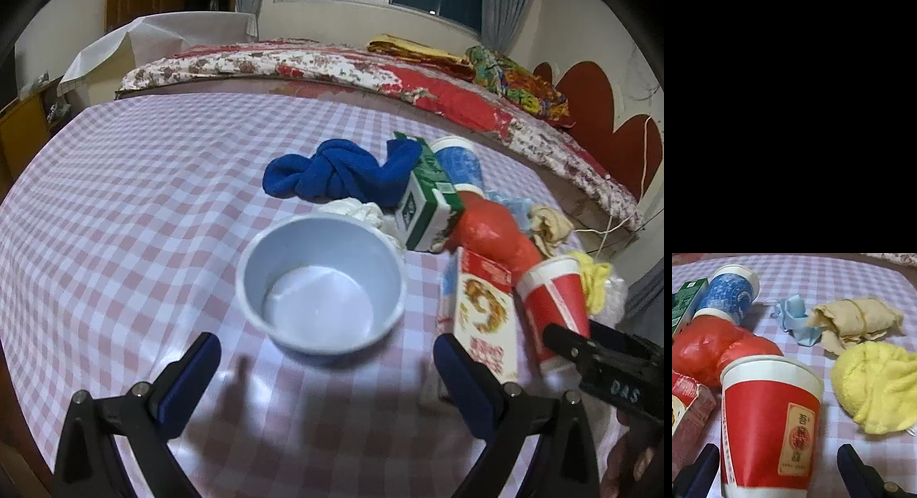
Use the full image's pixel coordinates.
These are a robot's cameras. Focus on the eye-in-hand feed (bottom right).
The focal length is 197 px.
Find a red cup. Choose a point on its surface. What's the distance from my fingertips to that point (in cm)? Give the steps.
Where the fingertips would meet: at (779, 450), depth ≈ 12.9 cm
Red cup: at (771, 426), depth ≈ 9.7 cm
Ahead = object depth − fingertip depth = 9.7 − 12.9 = -3.2 cm
Right of the fingertips ≈ -0.4 cm
Down from the fingertips ≈ -2.1 cm
Straight-line distance = √(ahead² + right² + down²) = √((-3.2)² + (-0.4)² + (-2.1)²) = 3.8 cm
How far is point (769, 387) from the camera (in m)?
0.103
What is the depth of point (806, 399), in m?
0.110
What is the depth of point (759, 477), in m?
0.089
